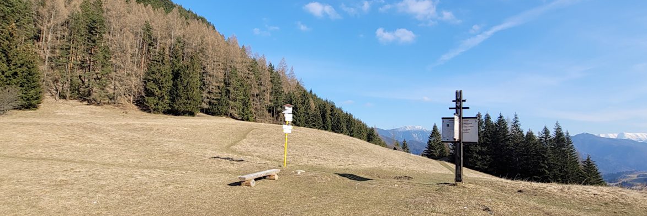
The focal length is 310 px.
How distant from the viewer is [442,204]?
405 inches

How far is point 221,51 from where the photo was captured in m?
70.5

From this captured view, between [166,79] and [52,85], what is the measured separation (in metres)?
16.3

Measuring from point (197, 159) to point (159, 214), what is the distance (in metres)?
12.1

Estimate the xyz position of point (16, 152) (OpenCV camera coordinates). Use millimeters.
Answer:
(-18285, 2642, 18587)

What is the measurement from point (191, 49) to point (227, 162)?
58.0 m

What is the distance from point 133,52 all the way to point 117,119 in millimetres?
29252

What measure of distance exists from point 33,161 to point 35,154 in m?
2.51

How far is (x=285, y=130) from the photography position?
19179 millimetres

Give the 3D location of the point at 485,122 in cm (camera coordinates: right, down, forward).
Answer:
(3923, 352, 7511)

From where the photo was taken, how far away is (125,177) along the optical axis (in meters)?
14.9

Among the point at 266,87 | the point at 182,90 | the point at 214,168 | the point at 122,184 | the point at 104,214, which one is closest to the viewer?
the point at 104,214

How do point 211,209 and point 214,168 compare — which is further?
point 214,168

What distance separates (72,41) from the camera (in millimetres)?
53751

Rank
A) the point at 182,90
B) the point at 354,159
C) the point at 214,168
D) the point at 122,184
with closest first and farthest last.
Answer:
1. the point at 122,184
2. the point at 214,168
3. the point at 354,159
4. the point at 182,90

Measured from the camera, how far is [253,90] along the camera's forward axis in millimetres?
76679

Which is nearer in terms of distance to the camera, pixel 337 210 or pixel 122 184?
pixel 337 210

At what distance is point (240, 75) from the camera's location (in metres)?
73.7

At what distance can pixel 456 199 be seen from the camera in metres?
10.9

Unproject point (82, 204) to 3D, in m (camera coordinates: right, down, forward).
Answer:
(-8.22, 3.30, 10.61)

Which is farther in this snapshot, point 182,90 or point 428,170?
point 182,90

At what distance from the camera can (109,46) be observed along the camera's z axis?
57.6 metres

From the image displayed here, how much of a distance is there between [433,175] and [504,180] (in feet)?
18.0
